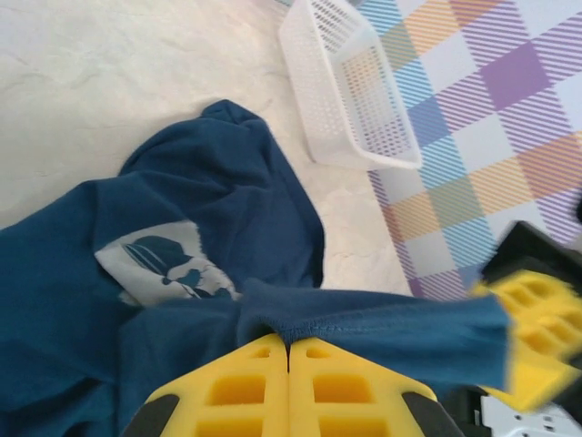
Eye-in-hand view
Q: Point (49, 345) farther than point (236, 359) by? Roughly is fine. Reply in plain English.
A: The gap is 171 mm.
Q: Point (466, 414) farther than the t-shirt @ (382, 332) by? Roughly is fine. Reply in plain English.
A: The gap is 329 mm.
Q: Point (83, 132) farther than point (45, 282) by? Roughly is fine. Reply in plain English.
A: The gap is 95 mm.
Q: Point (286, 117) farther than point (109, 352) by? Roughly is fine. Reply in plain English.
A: The gap is 338 mm.
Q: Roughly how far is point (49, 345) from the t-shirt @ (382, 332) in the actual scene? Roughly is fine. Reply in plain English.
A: Looks like 250 mm.
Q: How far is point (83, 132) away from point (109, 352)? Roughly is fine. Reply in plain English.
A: Just about 214 mm.
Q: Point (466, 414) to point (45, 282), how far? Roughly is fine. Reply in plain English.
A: It's about 469 mm.
